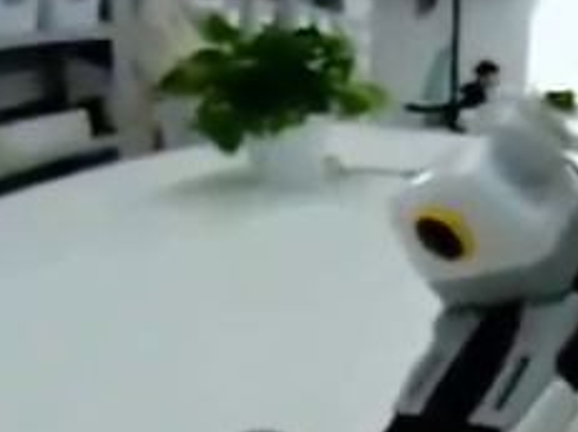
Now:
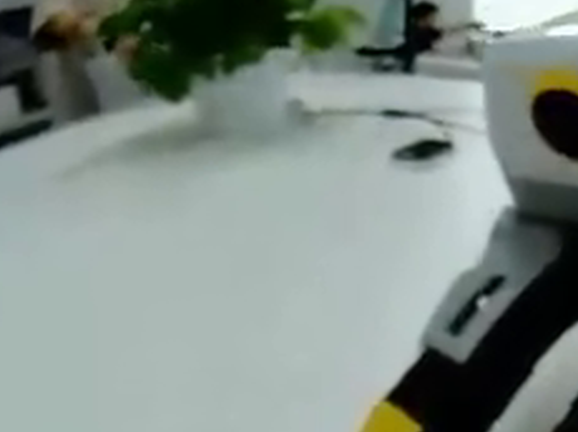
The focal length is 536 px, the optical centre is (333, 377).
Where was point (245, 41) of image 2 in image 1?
[288, 107]
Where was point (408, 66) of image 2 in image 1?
[453, 123]
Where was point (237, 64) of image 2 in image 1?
[282, 126]
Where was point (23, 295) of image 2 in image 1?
[106, 292]
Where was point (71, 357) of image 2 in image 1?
[141, 332]
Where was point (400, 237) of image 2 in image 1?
[379, 275]
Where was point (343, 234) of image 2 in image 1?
[338, 271]
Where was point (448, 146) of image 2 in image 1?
hidden
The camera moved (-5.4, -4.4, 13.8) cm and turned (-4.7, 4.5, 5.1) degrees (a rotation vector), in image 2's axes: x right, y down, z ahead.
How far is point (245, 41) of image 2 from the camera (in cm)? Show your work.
Match in image 1: (288, 107)
Lens distortion: too large to triangulate
Depth by eye: about 58.6 cm
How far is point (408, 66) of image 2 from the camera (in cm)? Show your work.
Match in image 1: (453, 123)
Lens distortion: too large to triangulate
Depth by eye: about 189.0 cm
